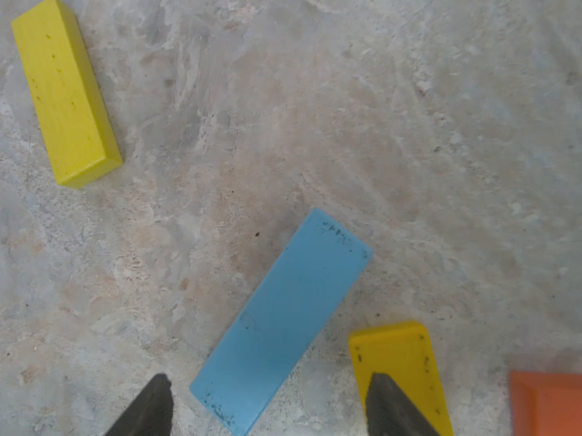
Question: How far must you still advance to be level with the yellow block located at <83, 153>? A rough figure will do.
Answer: Roughly 8 cm.

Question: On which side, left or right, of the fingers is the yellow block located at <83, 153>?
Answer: Pretty sure it's left.

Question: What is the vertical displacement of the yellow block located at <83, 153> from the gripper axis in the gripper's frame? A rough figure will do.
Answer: Jog 4 cm up.

